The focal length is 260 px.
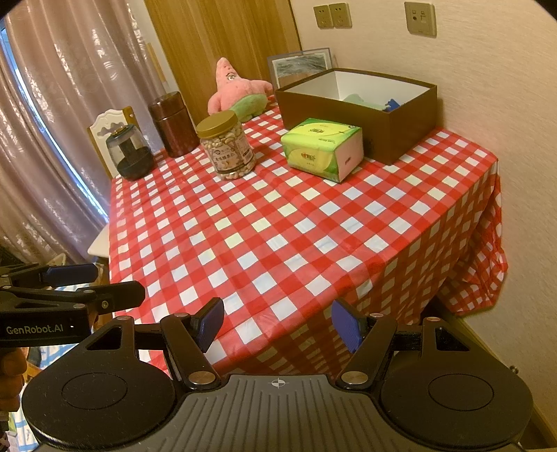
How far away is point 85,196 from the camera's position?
4.667 feet

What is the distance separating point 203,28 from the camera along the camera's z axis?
620 millimetres

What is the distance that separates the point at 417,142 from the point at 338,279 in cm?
39.3

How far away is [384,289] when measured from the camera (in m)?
0.37

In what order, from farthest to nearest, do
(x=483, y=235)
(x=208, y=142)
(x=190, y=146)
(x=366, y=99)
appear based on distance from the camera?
(x=190, y=146)
(x=366, y=99)
(x=483, y=235)
(x=208, y=142)

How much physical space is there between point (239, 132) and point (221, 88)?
34.6cm

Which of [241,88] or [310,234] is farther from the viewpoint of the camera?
[241,88]

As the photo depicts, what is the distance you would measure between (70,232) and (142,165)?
142.6 cm

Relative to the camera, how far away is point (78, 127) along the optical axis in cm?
115.7

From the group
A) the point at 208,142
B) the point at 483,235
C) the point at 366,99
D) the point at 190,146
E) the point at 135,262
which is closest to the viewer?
the point at 135,262

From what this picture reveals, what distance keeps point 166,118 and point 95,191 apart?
125.4 cm

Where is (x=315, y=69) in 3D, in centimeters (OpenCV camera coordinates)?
(12.5, -56.9, 72.9)

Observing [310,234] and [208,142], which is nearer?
[310,234]

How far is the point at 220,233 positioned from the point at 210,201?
0.354 ft

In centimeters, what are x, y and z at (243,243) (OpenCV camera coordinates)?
(-5.7, 0.6, 42.5)

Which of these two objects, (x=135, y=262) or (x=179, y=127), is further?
(x=179, y=127)

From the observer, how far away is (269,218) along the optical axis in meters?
0.45

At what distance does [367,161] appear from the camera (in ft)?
1.61

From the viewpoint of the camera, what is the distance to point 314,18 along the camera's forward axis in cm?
65.0

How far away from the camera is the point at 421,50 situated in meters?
0.43

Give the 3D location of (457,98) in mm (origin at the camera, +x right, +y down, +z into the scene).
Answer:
(422, -334, 436)

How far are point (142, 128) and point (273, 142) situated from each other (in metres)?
1.23

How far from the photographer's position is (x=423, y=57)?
445 millimetres
